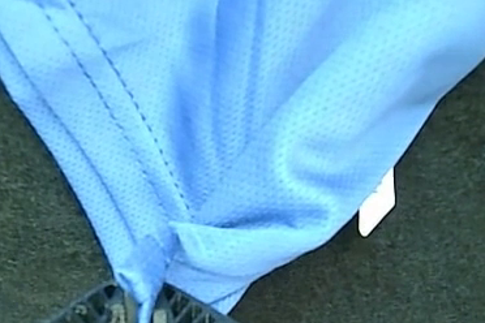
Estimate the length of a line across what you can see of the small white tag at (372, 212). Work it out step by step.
Real size: about 1.5 cm
Edges: (359, 230), (394, 184)
Apparent size = sqrt((394 - 359)^2 + (230 - 184)^2) = 58 px
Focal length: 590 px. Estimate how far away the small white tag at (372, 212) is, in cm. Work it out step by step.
Distance from the camera = focal length * real size / apparent size = 590 * 1.5 / 58 = 15.3 cm
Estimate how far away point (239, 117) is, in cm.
13.7
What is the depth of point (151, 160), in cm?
13.9
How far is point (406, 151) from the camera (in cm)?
15.5
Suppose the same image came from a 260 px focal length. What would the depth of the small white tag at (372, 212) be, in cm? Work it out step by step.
Distance from the camera = focal length * real size / apparent size = 260 * 1.5 / 58 = 6.7 cm
